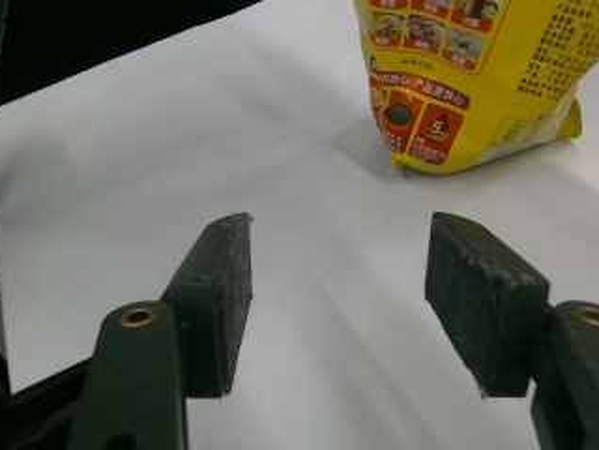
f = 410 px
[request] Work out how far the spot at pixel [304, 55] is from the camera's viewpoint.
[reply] about 0.289 metres
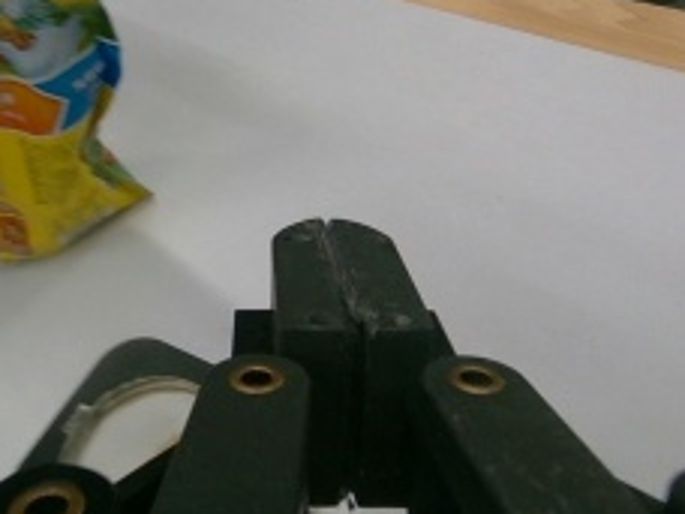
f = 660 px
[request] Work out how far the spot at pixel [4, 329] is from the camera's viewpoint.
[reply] about 0.336 metres
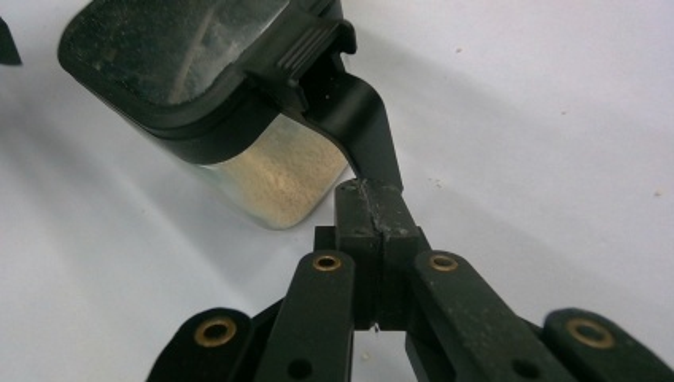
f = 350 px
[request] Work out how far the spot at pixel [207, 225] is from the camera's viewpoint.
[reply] about 0.172 metres
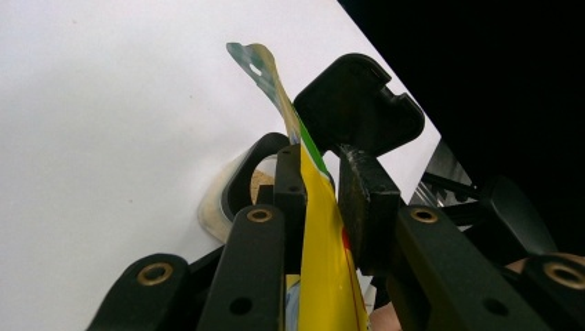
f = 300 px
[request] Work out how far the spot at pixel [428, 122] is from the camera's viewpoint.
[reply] about 0.475 metres
